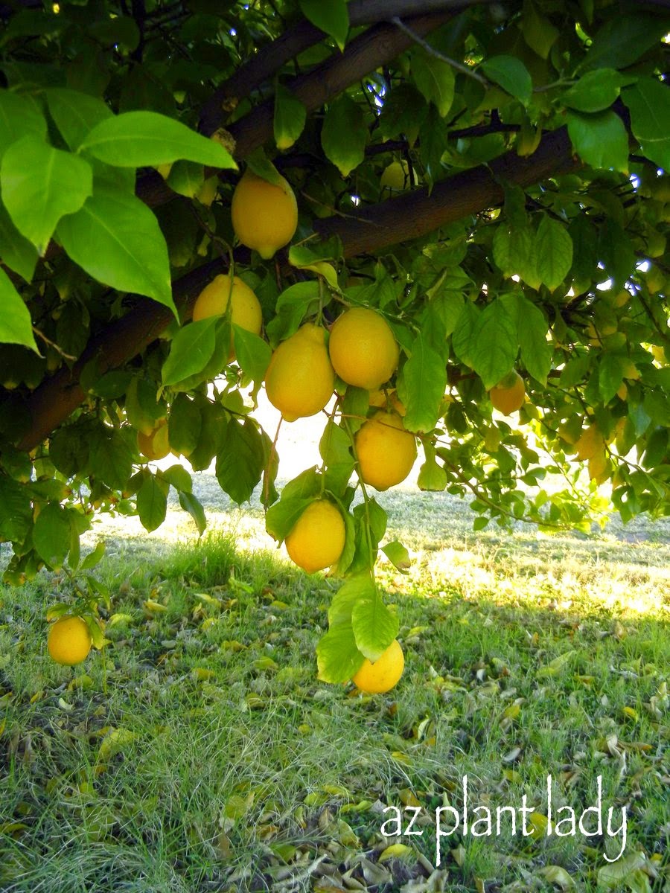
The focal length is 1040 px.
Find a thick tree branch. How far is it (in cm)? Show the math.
Location: (353, 244)
Opposite edges: (27, 405), (568, 141)
Span in the image = √((568 − 27)² + (405 − 141)²) = 602 px
True span ≈ 76.0 cm
Distance from the camera = focal length × true span ÷ span in the image = 1040 × 76.0 ÷ 602 = 131.3 cm
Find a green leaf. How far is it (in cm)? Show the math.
Location: (151, 142)
Opposite edges: (86, 135), (231, 156)
Span in the image = √((231 − 86)² + (156 − 135)²) = 147 px
True span ≈ 9.0 cm
Distance from the camera = focal length × true span ÷ span in the image = 1040 × 9.0 ÷ 147 = 63.7 cm
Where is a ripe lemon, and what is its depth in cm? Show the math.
Location: (300, 374)
Opposite edges: (291, 420), (311, 323)
Span in the image = √((311 − 291)² + (420 − 323)²) = 99 px
True span ≈ 9.7 cm
Distance from the camera = focal length × true span ÷ span in the image = 1040 × 9.7 ÷ 99 = 101.9 cm
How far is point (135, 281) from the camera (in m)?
0.650
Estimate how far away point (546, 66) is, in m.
1.068
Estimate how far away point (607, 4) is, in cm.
104.5
